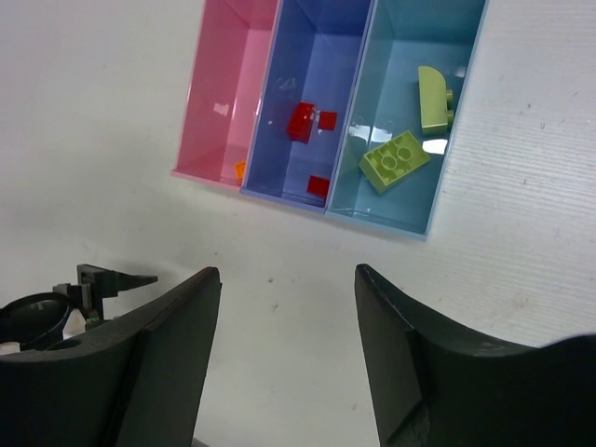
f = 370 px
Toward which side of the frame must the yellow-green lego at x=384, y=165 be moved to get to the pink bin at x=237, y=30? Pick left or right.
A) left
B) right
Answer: A) left
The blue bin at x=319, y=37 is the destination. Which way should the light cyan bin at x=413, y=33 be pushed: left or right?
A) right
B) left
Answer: B) left
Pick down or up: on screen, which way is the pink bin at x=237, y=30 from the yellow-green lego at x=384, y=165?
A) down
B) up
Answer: B) up
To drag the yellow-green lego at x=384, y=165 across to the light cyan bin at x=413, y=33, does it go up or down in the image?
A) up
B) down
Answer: A) up
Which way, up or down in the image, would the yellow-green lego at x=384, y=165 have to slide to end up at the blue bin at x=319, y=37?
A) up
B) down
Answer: A) up
